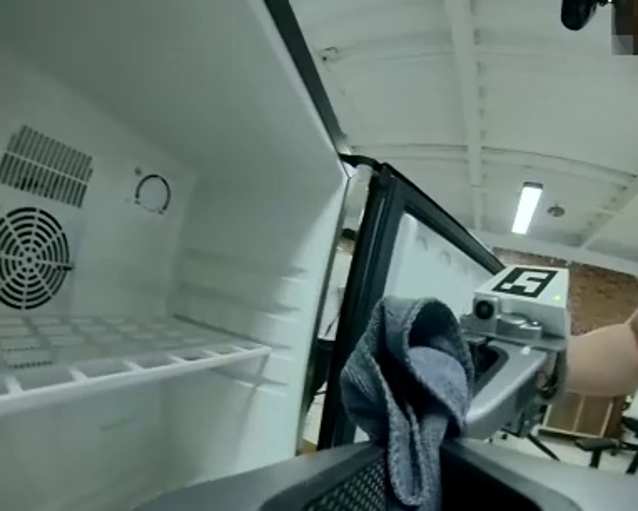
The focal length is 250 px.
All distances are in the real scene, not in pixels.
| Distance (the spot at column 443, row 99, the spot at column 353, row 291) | 233.0 centimetres. |
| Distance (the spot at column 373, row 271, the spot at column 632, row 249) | 437.0 centimetres. |
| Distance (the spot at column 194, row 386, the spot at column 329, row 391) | 17.3 centimetres. |
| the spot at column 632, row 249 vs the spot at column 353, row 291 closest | The spot at column 353, row 291. |
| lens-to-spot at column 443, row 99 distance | 187.2 centimetres. |
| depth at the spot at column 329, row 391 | 24.1 centimetres. |
